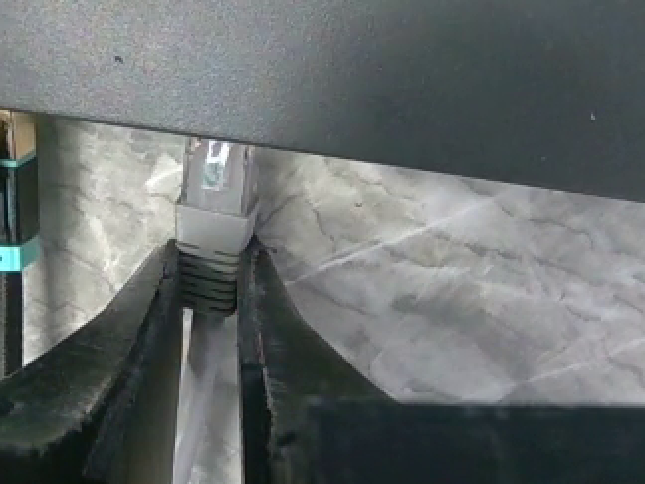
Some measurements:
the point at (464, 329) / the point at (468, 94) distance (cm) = 5.3
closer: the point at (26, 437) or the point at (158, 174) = point at (26, 437)
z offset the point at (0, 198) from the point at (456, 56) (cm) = 2.7
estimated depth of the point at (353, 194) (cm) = 14.4
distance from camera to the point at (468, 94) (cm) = 11.3
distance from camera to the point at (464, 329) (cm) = 15.1
